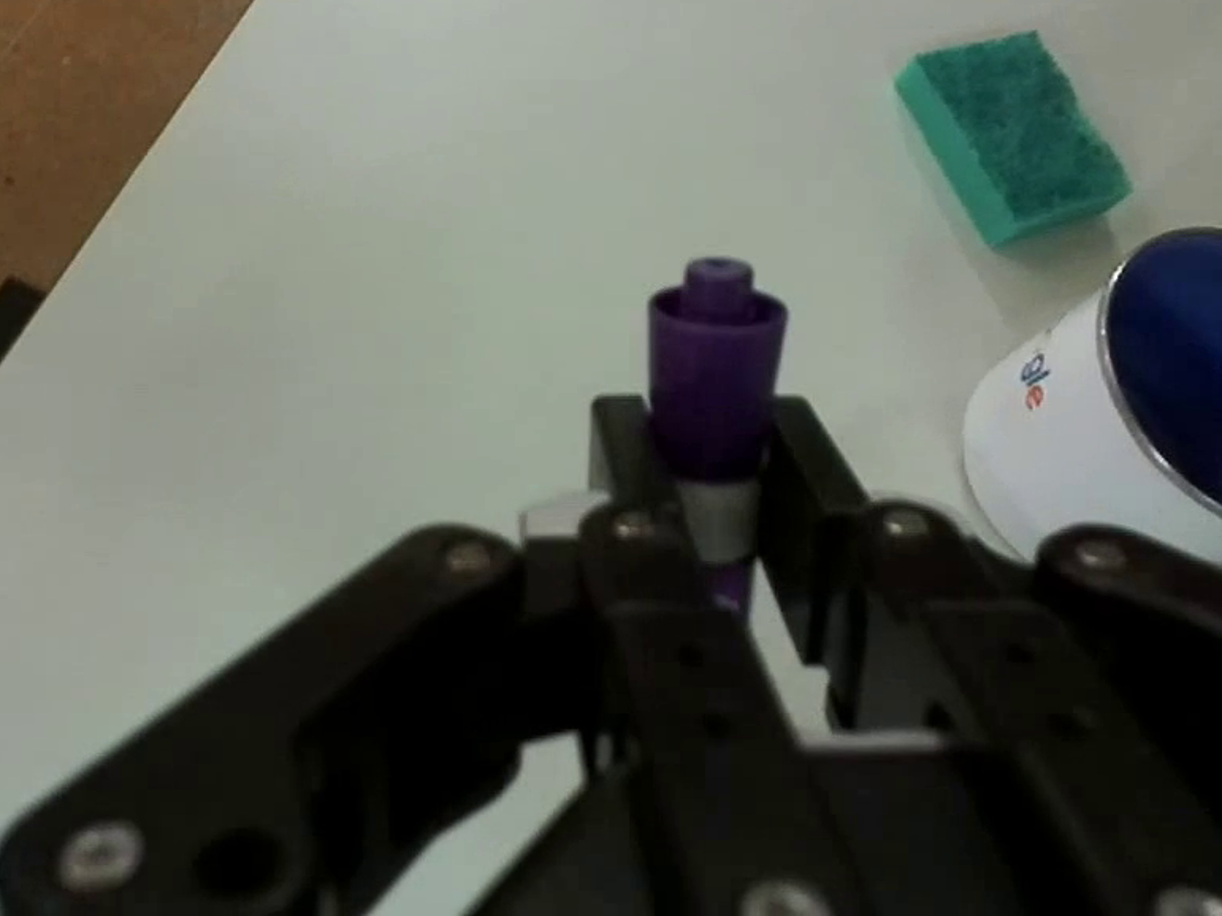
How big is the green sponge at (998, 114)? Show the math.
True span ≈ 8.8 cm
Opposite edges: (956, 45), (1067, 226)
Apparent span = √((1067 - 956)² + (226 - 45)²) = 212 px
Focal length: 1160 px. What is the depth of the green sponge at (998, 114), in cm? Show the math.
Depth = focal length × true span / apparent span = 1160 × 8.8 / 212 = 48.2 cm
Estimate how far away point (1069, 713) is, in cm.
9.0
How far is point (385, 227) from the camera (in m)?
0.42
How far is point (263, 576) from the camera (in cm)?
35.6
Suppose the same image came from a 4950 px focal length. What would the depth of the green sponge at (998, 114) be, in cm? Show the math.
Depth = focal length × true span / apparent span = 4950 × 8.8 / 212 = 205.5 cm
